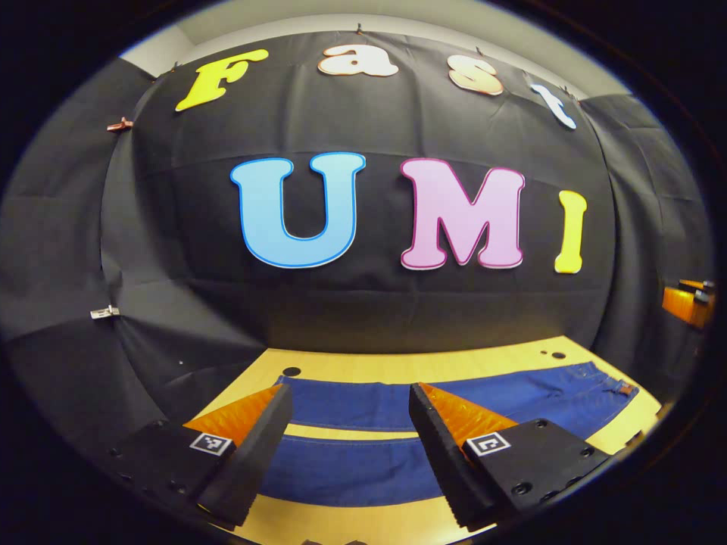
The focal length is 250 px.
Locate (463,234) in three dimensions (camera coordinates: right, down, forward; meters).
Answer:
(0.251, -0.109, 0.568)

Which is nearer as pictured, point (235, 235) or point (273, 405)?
point (273, 405)

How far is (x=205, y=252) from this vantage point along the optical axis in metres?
0.577

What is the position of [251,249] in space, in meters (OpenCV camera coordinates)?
(-0.284, -0.068, 0.569)

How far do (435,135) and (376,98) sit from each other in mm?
188

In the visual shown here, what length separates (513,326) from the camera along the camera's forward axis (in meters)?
0.676

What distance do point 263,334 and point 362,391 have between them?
34.9 cm

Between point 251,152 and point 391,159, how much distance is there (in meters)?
0.353

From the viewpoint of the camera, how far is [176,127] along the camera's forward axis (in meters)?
0.448

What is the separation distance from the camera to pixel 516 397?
438 millimetres

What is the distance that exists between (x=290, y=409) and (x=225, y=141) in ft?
2.286

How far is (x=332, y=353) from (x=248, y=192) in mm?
576

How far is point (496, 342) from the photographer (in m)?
0.694

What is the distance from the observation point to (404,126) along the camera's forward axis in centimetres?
49.6

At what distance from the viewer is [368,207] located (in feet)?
1.824

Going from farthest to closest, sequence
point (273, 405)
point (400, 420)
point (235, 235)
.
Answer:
1. point (235, 235)
2. point (400, 420)
3. point (273, 405)

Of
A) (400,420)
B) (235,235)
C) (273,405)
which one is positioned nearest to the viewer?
(273,405)

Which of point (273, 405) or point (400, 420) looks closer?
point (273, 405)

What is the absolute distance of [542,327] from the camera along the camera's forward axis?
685 millimetres

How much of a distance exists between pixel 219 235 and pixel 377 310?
48.9 cm

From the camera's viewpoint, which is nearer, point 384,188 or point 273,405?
point 273,405

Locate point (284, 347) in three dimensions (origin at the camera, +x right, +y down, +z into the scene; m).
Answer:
(-0.247, 0.270, 0.700)

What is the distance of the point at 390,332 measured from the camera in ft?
2.170
